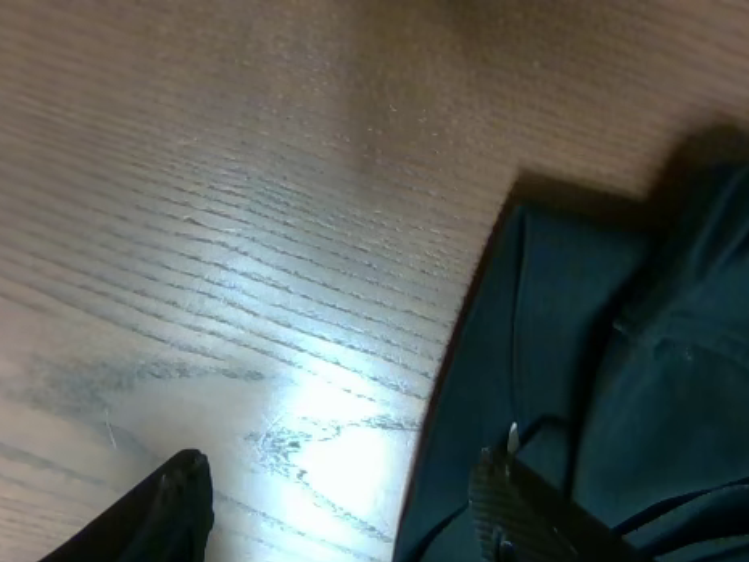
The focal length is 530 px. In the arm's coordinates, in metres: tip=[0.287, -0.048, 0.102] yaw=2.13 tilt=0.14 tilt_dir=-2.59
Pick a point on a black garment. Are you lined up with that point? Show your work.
Black garment: pixel (657, 355)
Spot straight below the gripper: (341, 288)
Error right in the image: about 0.116 m
Error up in the image: about -0.018 m
Image right, in the arm's axes = (cos(yaw), sin(yaw)) = (cos(2.13), sin(2.13)) = (-0.531, 0.848)
Image up, in the arm's axes = (-sin(yaw), cos(yaw)) = (-0.848, -0.531)
Move = error right * image right + error up * image up = 0.116 * (-0.531, 0.848) + (-0.018) * (-0.848, -0.531) = (-0.046, 0.108) m
New position = tip + move = (0.287, -0.048) + (-0.046, 0.108) = (0.241, 0.060) m
Length of the move = sqrt((-0.046)^2 + 0.108^2) = 0.117 m
Lined up (within 0.02 m)? 0.117 >= 0.02, so no
